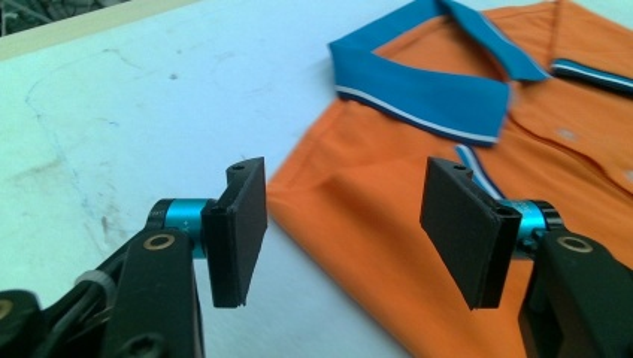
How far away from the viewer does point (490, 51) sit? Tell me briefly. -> The range from the camera to point (490, 51) is 10.9 in.
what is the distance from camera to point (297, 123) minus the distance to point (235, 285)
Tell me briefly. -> Point (297, 123) is farther from the camera than point (235, 285) by 6.0 in.
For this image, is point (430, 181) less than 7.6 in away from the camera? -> Yes
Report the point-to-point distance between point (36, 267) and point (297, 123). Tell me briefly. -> Measured point to point, point (36, 267) and point (297, 123) are 6.7 in apart.
